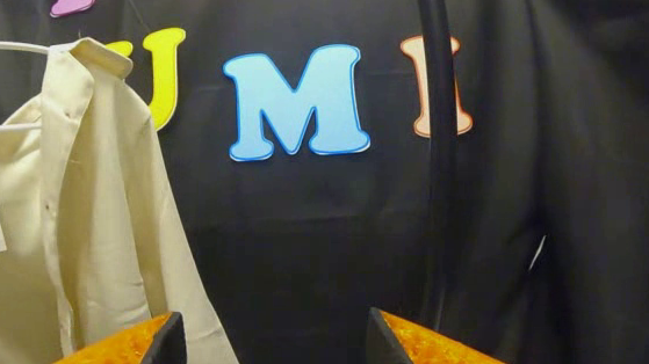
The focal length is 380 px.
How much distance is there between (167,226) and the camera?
372mm

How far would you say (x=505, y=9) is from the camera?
0.806m

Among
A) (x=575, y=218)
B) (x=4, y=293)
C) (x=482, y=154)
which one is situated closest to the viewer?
(x=4, y=293)

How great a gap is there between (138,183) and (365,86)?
0.635 meters

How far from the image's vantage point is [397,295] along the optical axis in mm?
948

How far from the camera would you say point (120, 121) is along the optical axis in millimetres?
333

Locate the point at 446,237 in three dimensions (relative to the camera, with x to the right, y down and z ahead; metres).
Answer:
(0.080, 0.041, 0.231)

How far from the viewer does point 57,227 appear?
0.876 feet

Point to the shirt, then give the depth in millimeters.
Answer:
(17,246), 282 millimeters

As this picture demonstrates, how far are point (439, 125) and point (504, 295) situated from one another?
988 mm

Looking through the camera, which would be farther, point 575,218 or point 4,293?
point 575,218

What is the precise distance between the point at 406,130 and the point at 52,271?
78.8cm

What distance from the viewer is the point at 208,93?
32.96 inches

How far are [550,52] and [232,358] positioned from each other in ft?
3.228

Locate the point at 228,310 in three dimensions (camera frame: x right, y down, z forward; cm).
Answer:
(-24.7, 39.4, 91.2)

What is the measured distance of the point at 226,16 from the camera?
2.700 ft

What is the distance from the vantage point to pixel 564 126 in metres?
0.745

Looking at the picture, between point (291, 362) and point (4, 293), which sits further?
point (291, 362)
